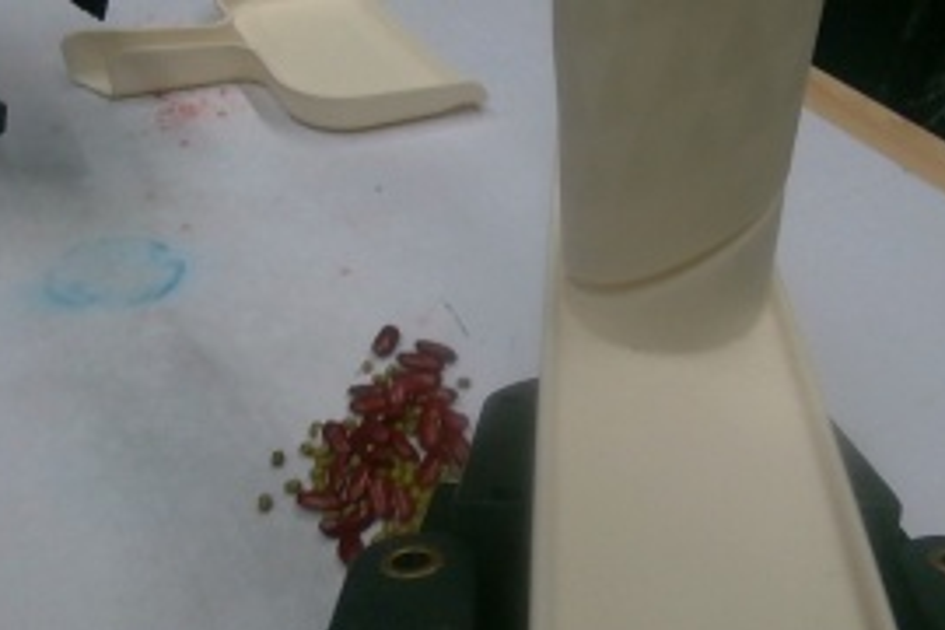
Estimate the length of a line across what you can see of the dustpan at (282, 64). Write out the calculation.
True size ~ 18.9 cm
Edge pixels: (68, 64), (442, 64)
Size in pixels = 442 - 68 = 374 px
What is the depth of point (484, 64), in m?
0.46
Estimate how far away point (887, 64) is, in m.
1.56
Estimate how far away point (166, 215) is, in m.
0.32
